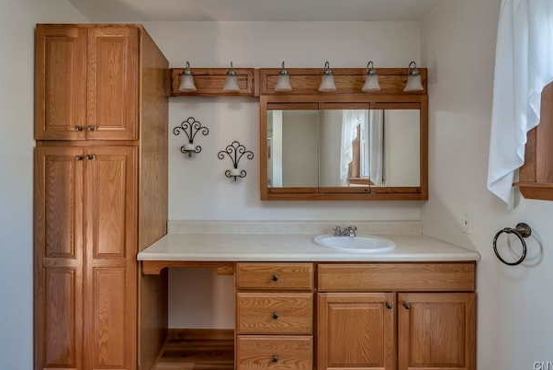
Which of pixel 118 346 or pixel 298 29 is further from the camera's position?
pixel 298 29

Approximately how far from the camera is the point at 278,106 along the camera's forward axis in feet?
7.12

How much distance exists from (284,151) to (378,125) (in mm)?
741

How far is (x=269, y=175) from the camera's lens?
7.19ft

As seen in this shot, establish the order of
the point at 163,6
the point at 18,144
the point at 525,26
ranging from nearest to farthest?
the point at 525,26 < the point at 18,144 < the point at 163,6

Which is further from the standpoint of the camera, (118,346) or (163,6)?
(163,6)

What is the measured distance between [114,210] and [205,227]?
0.72 m

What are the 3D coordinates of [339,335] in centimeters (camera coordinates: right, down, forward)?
(36, 87, 168)

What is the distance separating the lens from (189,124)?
2245 mm

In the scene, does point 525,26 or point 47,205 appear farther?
point 47,205

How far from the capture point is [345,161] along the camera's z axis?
7.17 feet

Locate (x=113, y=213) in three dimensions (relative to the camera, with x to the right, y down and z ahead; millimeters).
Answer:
(-957, 164, 1691)

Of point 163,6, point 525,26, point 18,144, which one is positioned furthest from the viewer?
point 163,6

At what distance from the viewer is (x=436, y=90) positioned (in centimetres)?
204

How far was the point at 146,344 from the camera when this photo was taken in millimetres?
1827

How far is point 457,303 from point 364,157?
3.57 feet

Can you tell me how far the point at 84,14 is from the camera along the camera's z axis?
2107 millimetres

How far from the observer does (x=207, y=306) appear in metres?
2.31

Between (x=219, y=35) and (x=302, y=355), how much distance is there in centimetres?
230

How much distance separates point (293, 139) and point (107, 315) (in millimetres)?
1647

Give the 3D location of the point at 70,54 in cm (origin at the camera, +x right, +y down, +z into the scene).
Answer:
(-121, -76, 167)

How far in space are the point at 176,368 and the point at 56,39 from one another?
219 cm

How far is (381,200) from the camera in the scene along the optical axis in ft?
7.22
